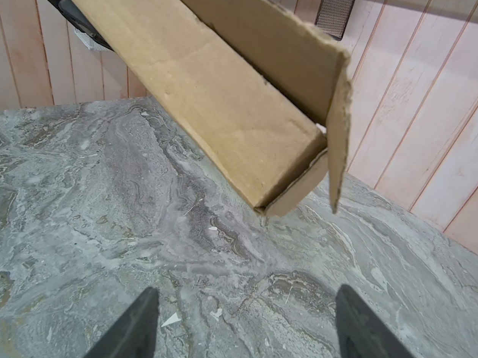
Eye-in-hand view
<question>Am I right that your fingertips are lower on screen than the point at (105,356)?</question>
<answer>no</answer>
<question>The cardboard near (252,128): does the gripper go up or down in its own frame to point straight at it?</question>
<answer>up</answer>
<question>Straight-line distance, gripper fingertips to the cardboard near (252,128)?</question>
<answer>7.1 cm</answer>
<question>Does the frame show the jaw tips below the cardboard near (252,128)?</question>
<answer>yes</answer>
